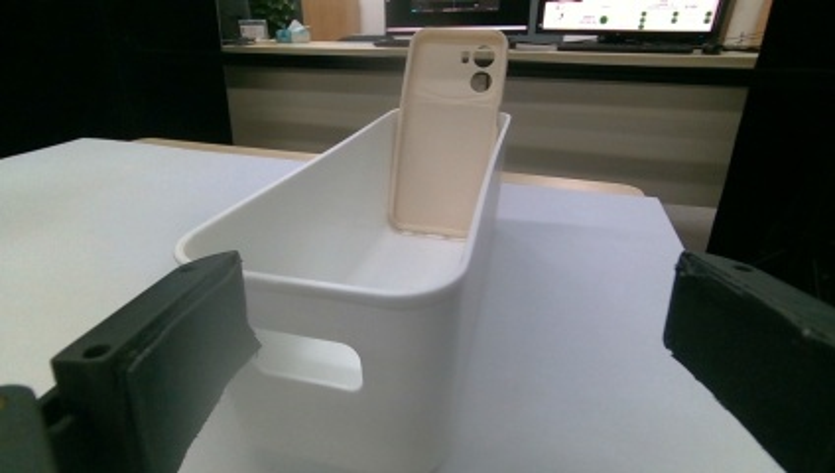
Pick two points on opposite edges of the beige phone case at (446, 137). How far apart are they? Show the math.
Physical size ≈ 16.8 cm
Edges: (433, 232), (461, 29)
Size in pixels = sqrt((461 - 433)^2 + (232 - 29)^2) = 205 px
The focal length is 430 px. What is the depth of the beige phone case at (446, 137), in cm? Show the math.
Depth = focal length * physical size / size in pixels = 430 * 16.8 / 205 = 35.2 cm
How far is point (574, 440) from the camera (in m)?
0.19
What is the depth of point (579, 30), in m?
1.59
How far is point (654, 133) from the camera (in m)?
1.43
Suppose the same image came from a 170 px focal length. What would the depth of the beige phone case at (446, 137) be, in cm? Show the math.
Depth = focal length * physical size / size in pixels = 170 * 16.8 / 205 = 13.9 cm
